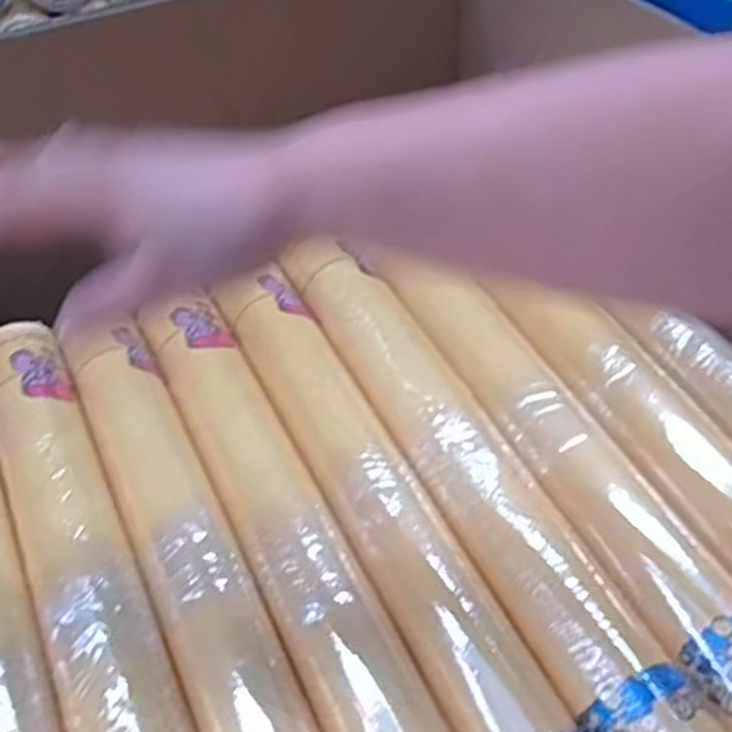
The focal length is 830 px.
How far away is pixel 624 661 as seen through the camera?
445 millimetres

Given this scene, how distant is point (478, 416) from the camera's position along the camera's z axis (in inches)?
22.25

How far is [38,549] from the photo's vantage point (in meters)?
0.498

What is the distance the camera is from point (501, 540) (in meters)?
0.507

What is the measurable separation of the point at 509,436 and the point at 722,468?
0.132 metres

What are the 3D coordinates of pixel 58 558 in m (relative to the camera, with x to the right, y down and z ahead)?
(-0.184, 0.115, 0.490)

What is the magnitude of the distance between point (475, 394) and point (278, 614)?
0.683 feet

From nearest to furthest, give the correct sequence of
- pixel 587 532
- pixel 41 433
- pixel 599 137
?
1. pixel 599 137
2. pixel 587 532
3. pixel 41 433

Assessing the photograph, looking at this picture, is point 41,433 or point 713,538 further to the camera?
point 41,433

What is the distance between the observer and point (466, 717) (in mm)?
442

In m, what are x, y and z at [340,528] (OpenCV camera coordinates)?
(-0.016, 0.101, 0.518)

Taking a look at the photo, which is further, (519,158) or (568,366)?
(568,366)

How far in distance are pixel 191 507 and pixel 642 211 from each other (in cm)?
33.1

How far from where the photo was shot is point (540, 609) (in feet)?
1.553

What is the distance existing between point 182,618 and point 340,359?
0.223 m

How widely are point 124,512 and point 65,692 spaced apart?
4.53 inches

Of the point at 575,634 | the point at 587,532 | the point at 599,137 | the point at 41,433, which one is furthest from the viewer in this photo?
the point at 41,433

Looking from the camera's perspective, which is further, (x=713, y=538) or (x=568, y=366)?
(x=568, y=366)

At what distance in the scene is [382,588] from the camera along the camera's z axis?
0.490 meters

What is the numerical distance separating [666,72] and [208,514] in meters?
0.361

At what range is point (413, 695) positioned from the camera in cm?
45.3

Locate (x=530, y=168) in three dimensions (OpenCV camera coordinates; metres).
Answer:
(0.064, -0.077, 0.325)

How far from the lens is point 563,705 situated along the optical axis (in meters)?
0.441
